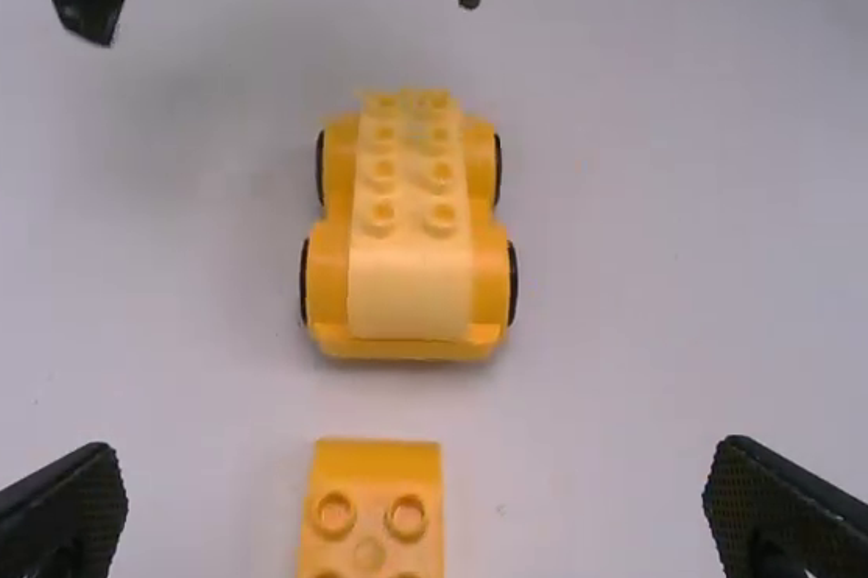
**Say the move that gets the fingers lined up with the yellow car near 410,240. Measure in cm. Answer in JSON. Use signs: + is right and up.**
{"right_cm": -0.1, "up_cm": 0.6}

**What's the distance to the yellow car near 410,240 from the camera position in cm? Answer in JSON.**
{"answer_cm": 15.7}

